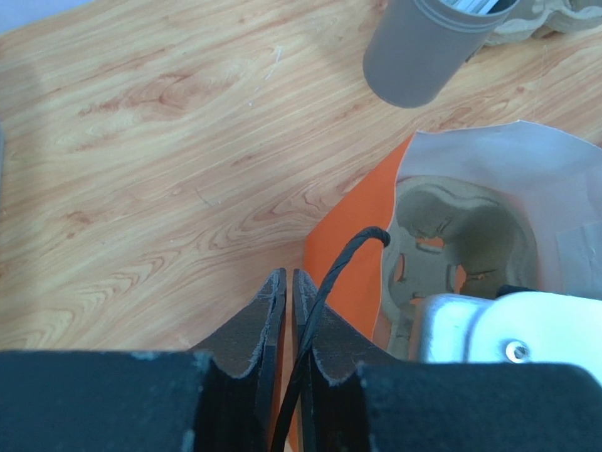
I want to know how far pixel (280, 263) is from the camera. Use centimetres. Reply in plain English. About 43.8 cm from the camera.
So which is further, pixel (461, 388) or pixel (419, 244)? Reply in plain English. Pixel (419, 244) sits farther back.
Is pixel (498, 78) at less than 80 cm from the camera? Yes.
